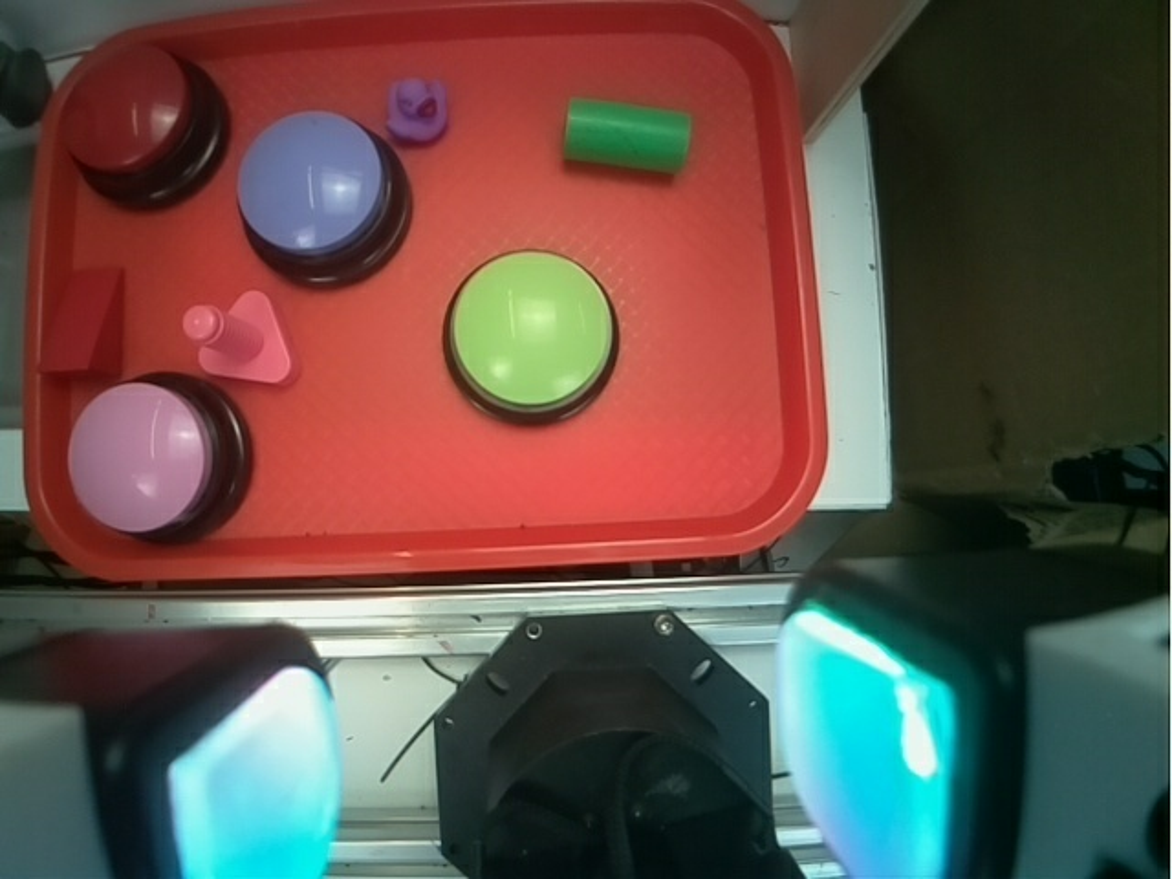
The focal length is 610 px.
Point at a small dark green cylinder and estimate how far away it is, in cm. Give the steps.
Location: (625, 136)
Edges: (566, 128), (688, 144)
Size in pixels = √((688 − 566)² + (144 − 128)²) = 123 px
True size ≈ 6.0 cm
Depth = focal length × true size ÷ size in pixels = 610 × 6.0 ÷ 123 = 29.8 cm
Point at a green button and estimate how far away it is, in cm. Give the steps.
Location: (528, 332)
Edges: (525, 421), (537, 251)
Size in pixels = √((537 − 525)² + (421 − 251)²) = 170 px
True size ≈ 7.9 cm
Depth = focal length × true size ÷ size in pixels = 610 × 7.9 ÷ 170 = 28.3 cm
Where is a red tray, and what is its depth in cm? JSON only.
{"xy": [550, 513], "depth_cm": 29.7}
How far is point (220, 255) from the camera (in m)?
0.302
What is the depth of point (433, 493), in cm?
29.6
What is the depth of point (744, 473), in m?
0.299
